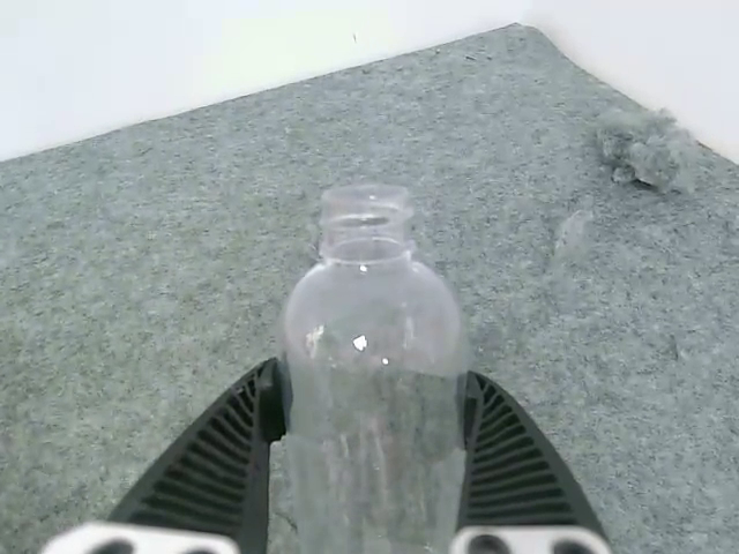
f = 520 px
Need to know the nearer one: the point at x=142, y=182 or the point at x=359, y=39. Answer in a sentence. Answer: Between the point at x=359, y=39 and the point at x=142, y=182, the nearer to the camera turns out to be the point at x=142, y=182.
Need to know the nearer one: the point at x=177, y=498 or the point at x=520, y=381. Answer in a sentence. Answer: Between the point at x=520, y=381 and the point at x=177, y=498, the nearer to the camera turns out to be the point at x=177, y=498.
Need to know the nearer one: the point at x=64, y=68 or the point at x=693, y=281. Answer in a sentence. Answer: Between the point at x=693, y=281 and the point at x=64, y=68, the nearer to the camera turns out to be the point at x=693, y=281.
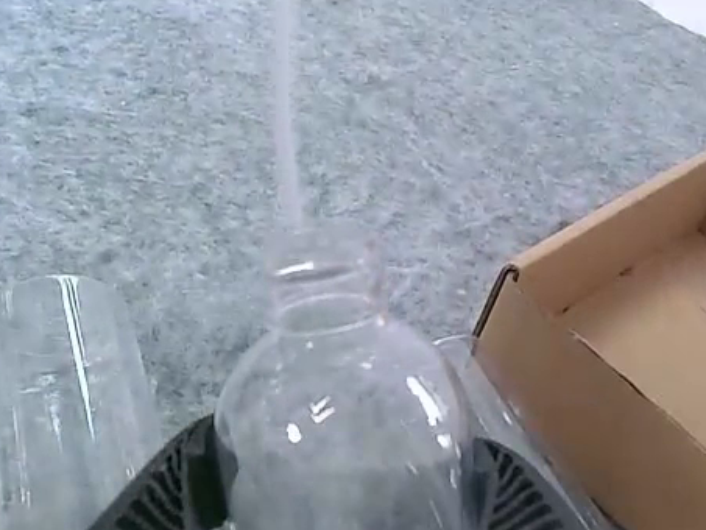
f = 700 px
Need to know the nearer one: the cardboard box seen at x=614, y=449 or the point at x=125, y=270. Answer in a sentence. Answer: Between the point at x=125, y=270 and the cardboard box seen at x=614, y=449, the nearer to the camera turns out to be the cardboard box seen at x=614, y=449.
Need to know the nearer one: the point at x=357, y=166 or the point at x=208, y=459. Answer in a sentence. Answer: Between the point at x=208, y=459 and the point at x=357, y=166, the nearer to the camera turns out to be the point at x=208, y=459.
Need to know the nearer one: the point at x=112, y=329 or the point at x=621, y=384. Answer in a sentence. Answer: Between the point at x=621, y=384 and the point at x=112, y=329, the nearer to the camera turns out to be the point at x=621, y=384.
